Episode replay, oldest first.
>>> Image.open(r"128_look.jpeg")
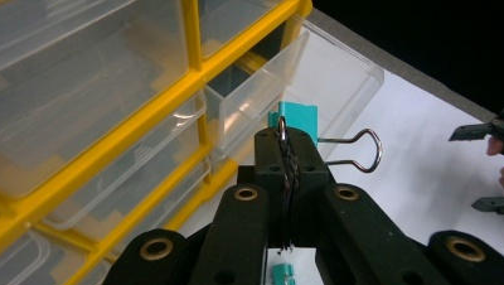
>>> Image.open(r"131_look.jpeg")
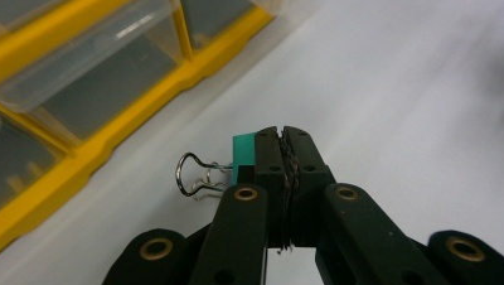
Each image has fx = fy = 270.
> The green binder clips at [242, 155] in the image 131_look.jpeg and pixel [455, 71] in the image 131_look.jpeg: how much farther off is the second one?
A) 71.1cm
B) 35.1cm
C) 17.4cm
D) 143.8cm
C
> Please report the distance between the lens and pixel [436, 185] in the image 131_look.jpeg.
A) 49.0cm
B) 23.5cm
B
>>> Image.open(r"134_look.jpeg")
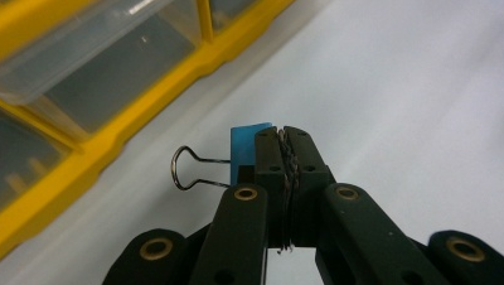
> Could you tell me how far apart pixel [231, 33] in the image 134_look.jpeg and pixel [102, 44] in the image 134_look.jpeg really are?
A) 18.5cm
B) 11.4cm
B
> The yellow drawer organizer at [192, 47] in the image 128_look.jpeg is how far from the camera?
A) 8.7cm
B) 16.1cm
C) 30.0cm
B
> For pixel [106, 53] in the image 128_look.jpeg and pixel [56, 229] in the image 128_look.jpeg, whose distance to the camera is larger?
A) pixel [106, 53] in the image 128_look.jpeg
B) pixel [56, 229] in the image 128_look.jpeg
B
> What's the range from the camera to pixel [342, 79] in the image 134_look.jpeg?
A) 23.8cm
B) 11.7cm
A
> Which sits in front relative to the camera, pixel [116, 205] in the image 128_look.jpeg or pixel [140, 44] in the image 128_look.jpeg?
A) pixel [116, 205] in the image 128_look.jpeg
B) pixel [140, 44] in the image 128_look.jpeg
B
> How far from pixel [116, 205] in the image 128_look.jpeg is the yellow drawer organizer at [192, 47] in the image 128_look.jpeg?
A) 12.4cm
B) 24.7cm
A
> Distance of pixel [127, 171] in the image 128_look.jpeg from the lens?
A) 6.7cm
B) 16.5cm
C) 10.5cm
B
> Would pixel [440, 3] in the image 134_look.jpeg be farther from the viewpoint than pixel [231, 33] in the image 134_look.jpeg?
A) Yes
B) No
A
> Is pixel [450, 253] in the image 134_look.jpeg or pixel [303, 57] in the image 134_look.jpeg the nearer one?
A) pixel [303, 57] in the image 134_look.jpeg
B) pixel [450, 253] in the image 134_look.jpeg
B
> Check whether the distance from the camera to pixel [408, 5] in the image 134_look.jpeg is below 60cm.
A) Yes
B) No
A
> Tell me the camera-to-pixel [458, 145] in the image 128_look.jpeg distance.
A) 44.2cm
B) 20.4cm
A
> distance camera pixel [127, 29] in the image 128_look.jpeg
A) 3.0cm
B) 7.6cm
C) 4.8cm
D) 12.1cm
D
